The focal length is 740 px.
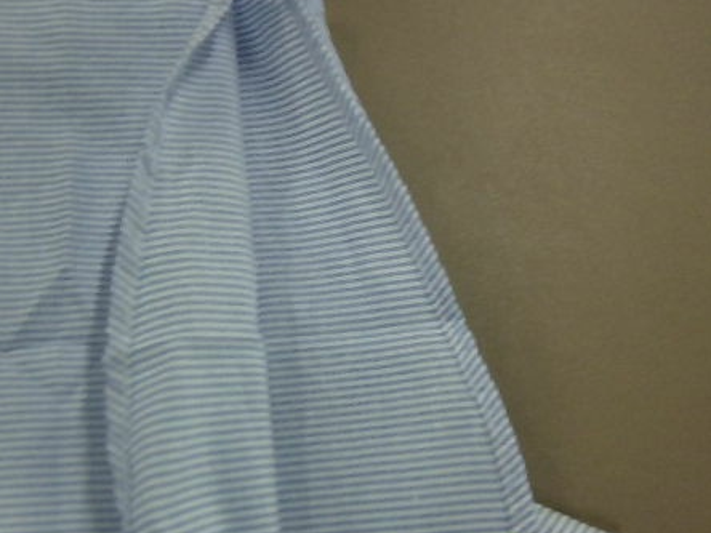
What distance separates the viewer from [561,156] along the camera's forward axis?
266mm

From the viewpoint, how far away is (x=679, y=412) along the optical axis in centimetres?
23.9

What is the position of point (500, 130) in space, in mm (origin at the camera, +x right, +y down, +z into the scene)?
(51, -48, 266)

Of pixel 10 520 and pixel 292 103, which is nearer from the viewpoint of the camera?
pixel 10 520

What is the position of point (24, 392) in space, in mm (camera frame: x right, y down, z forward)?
(-99, 38, 214)

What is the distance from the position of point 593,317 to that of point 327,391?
0.090 m

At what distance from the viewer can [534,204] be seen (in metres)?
0.258

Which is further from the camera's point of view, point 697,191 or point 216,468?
point 697,191

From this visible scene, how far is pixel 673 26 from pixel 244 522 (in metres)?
0.236

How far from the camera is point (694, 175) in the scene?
0.269 m

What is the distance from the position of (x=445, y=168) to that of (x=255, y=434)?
0.111 metres

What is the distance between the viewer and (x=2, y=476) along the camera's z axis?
205 mm

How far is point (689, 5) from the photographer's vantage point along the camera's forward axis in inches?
11.56

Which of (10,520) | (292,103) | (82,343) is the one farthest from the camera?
(292,103)

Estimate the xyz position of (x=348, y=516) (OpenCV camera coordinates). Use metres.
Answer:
(-0.002, 0.072, 0.213)

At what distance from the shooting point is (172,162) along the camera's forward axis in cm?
24.5

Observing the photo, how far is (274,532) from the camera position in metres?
0.209

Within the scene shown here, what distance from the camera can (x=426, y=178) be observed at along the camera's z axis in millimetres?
256

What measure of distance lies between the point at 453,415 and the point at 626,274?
3.07 inches

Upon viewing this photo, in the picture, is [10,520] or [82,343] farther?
[82,343]

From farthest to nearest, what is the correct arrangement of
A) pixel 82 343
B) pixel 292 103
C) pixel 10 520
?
pixel 292 103, pixel 82 343, pixel 10 520

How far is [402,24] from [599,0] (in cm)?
7.7

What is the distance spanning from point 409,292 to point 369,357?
0.025m
